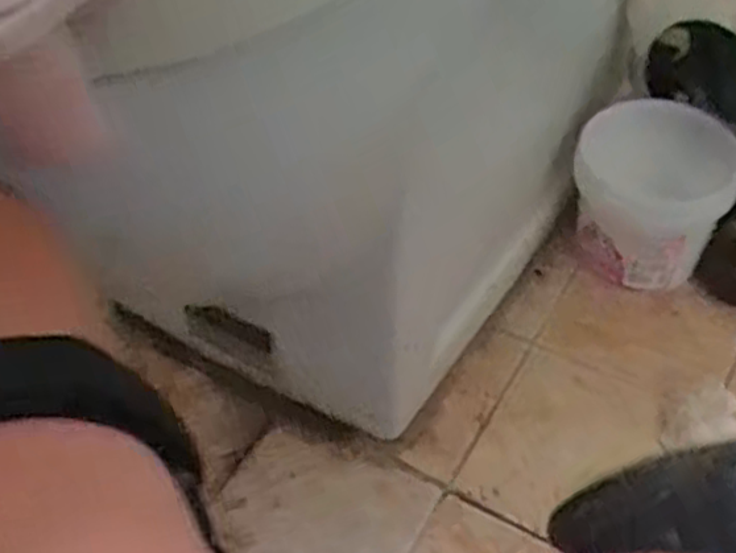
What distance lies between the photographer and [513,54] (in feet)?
2.240

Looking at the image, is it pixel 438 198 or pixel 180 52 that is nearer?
pixel 180 52

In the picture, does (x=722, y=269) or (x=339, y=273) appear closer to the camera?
(x=339, y=273)

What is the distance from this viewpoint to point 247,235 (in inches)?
22.24

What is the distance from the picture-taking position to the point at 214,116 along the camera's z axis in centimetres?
42.0

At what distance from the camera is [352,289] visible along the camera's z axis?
655 millimetres

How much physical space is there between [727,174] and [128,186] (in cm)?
46.1

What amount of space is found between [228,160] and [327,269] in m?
0.169

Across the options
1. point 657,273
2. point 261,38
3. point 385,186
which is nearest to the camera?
point 261,38

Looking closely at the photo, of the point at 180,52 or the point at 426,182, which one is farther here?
the point at 426,182

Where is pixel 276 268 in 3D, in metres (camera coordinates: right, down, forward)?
(-0.063, -0.005, 0.605)

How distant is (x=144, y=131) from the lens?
406 mm

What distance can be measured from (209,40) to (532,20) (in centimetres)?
39.7

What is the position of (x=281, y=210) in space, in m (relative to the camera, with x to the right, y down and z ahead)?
(-0.054, -0.041, 0.553)

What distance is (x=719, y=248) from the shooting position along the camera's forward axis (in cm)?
70.8

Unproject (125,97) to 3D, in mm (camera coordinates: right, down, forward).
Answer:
(-97, -72, 356)

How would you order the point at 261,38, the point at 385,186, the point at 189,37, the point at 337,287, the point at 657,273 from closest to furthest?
the point at 189,37 < the point at 261,38 < the point at 385,186 < the point at 337,287 < the point at 657,273

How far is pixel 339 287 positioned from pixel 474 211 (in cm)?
11.6

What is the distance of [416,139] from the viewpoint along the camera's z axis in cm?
55.6

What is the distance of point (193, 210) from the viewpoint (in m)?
0.519

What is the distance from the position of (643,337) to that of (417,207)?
0.242 m

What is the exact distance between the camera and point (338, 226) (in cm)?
59.6

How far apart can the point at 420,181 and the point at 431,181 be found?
1.1 cm
